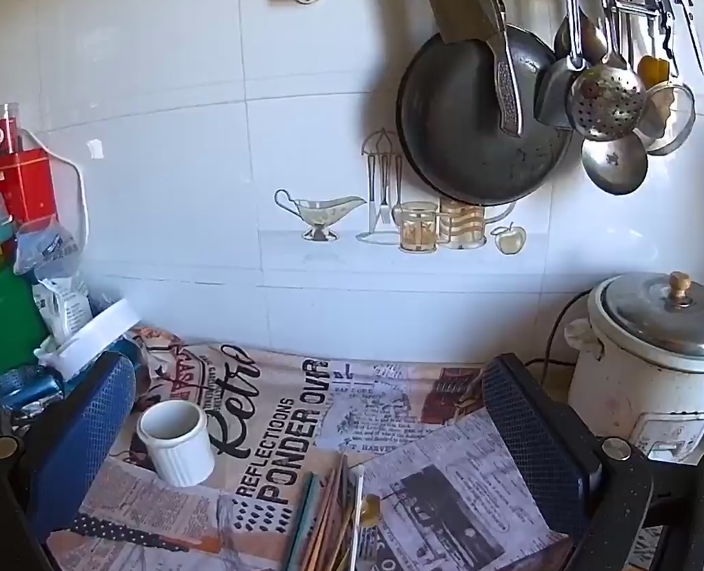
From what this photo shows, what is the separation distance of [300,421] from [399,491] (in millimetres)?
200

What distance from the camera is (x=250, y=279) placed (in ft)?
2.21

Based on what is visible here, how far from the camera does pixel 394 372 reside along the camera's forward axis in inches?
26.15

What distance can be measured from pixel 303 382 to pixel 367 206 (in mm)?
318

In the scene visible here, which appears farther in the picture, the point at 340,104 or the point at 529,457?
the point at 340,104

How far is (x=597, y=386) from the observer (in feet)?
1.55

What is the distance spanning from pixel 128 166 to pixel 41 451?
0.67 meters

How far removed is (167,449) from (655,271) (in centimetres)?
76.0

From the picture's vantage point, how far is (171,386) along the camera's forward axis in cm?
69.2

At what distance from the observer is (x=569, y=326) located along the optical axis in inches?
20.57

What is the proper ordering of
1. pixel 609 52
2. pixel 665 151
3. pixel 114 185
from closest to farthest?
1. pixel 609 52
2. pixel 665 151
3. pixel 114 185

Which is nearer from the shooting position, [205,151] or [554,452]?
[554,452]

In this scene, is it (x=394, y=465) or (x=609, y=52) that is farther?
(x=394, y=465)

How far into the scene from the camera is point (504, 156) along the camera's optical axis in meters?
0.48

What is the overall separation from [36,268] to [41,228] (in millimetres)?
107

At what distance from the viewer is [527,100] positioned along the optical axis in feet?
1.44

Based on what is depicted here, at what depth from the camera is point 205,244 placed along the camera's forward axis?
0.66 metres

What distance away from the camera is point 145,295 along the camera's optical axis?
71.8 centimetres

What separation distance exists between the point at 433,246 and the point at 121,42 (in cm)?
59.3

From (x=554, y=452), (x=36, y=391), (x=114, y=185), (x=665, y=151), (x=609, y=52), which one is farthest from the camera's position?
(x=114, y=185)

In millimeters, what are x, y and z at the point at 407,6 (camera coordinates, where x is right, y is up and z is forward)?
(83, 364, 474)

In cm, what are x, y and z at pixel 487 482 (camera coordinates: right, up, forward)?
(18.2, -26.2, 50.2)

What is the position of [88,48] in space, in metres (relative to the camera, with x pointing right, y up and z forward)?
(-0.441, 0.396, 0.536)
